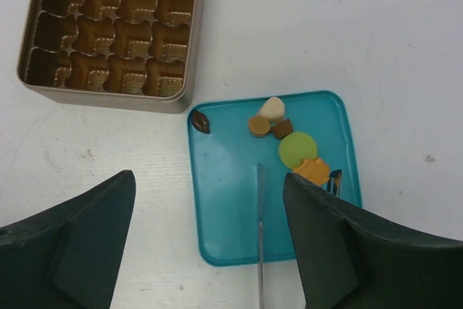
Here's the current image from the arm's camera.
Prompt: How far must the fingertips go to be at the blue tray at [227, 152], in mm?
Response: Around 210 mm to the blue tray at [227, 152].

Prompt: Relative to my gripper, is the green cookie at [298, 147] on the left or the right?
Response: Right, that's it.

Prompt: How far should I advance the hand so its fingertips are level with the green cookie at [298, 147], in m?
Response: Roughly 0.13 m ahead of the tips.

